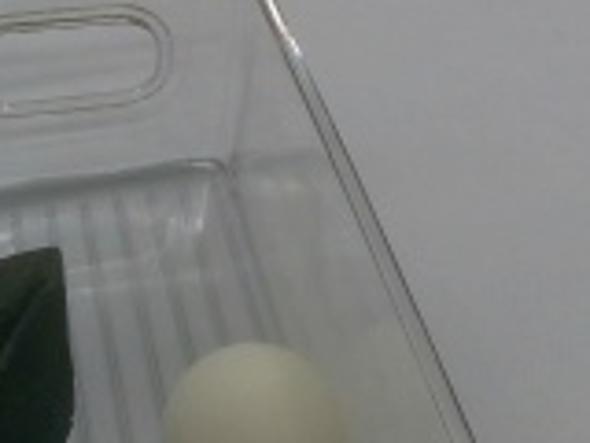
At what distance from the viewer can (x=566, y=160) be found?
280 millimetres

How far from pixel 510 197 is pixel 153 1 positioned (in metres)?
0.13

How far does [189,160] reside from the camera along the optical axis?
256mm

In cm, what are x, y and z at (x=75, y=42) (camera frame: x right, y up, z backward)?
(-7.5, 6.1, -27.2)

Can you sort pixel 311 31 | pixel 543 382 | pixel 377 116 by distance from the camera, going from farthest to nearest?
pixel 311 31, pixel 377 116, pixel 543 382

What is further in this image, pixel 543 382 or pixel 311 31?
pixel 311 31

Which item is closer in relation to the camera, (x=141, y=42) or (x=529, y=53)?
(x=141, y=42)

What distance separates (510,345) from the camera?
0.23 m

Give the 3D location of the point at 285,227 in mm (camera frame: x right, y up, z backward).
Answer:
(-3, -2, -246)

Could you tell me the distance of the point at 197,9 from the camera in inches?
8.27

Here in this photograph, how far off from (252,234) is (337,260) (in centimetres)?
2.7

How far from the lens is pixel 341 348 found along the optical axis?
22.2 centimetres

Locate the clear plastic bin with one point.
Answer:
[94,138]

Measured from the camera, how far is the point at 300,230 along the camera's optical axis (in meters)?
0.25

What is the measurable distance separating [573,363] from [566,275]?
0.03 m

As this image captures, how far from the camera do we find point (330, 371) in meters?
0.22

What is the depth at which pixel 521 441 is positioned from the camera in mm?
212

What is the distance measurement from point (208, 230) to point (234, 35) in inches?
2.30
